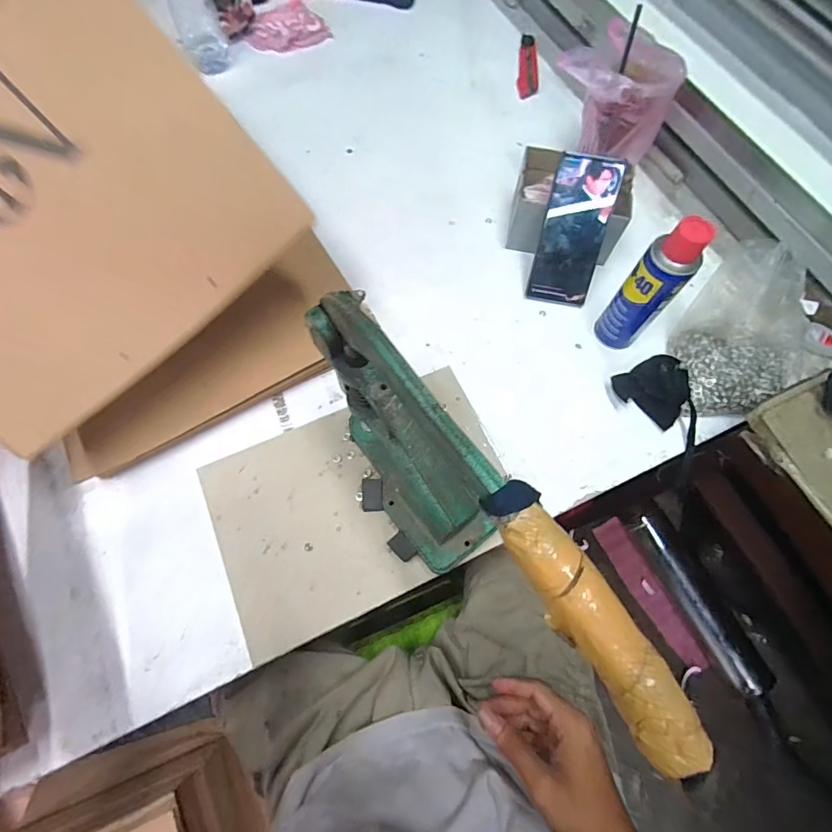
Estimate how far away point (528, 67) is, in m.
0.733
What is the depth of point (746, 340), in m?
0.441
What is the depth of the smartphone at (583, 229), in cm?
53.5
